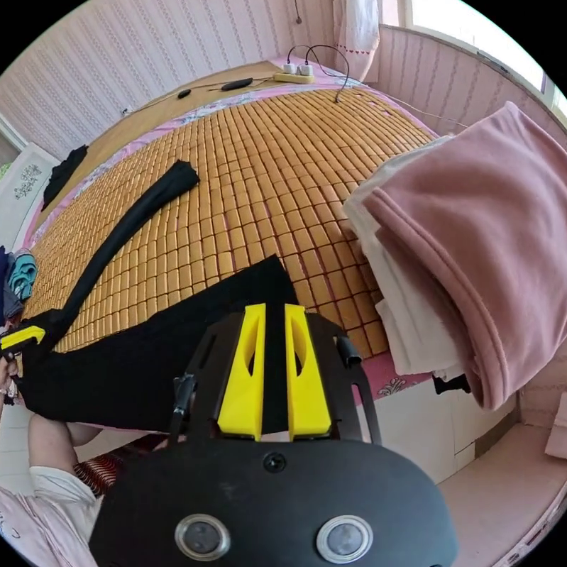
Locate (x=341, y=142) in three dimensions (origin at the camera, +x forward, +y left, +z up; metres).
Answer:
(0.371, -0.127, 0.310)

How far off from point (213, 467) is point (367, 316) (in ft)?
0.76

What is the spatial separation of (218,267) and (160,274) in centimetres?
11.0

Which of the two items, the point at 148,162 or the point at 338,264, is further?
the point at 148,162

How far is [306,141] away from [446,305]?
0.41 m

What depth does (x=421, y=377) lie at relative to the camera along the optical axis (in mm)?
221

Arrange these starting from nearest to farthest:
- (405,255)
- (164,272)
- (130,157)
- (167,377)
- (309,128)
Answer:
(405,255), (167,377), (164,272), (309,128), (130,157)

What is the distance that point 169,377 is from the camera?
9.27 inches

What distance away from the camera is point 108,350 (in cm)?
26.0

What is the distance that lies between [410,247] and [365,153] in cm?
33.0

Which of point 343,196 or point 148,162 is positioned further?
point 148,162

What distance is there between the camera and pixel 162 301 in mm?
278

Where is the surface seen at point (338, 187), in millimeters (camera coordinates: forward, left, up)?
(315, -92, 163)

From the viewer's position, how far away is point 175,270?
296mm

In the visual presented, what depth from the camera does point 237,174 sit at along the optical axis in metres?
0.36

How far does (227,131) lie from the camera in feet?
1.45

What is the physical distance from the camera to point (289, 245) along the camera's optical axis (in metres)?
0.28

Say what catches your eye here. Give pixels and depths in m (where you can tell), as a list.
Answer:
- pants [147, 362]: 0.246 m
- power strip [292, 76]
